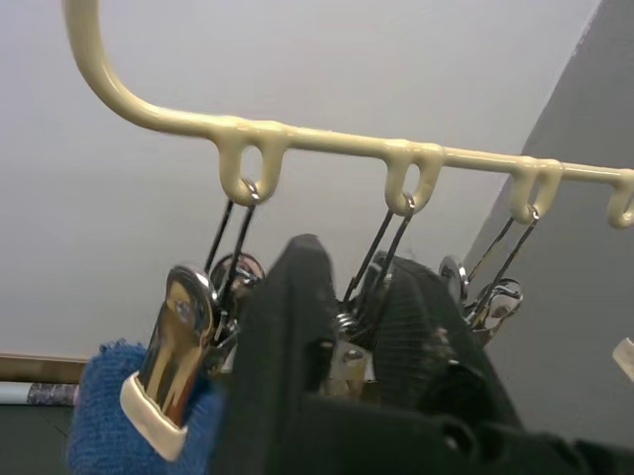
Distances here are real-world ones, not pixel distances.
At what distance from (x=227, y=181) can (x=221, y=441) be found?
6.9 cm

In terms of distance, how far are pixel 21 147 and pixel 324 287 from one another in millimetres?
695

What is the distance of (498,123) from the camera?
2.538 feet

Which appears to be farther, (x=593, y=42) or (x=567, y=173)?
(x=593, y=42)

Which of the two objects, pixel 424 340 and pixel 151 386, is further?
pixel 151 386

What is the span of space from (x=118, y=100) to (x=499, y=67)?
79.8cm

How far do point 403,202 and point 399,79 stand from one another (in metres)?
0.62

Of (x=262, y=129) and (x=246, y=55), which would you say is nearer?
(x=262, y=129)

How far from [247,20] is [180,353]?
23.16 inches

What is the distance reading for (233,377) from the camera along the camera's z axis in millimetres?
71

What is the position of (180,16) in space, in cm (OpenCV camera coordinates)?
(-18.9, -31.6, 55.5)

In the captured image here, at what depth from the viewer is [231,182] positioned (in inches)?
4.30

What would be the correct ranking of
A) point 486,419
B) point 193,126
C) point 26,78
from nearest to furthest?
point 486,419 → point 193,126 → point 26,78

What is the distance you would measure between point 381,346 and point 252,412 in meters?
0.03

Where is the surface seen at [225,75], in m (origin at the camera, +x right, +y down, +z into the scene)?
(-0.137, -0.252, 0.610)

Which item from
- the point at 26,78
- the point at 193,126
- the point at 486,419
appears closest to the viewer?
the point at 486,419

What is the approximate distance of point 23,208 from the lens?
0.64 m

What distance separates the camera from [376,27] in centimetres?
63.3

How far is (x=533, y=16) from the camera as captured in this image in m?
0.68

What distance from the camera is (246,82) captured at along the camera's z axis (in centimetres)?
62.2

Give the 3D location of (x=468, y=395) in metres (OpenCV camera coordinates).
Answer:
(0.027, 0.028, 0.068)

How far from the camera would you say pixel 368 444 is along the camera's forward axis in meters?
0.05

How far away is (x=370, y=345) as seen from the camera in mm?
95
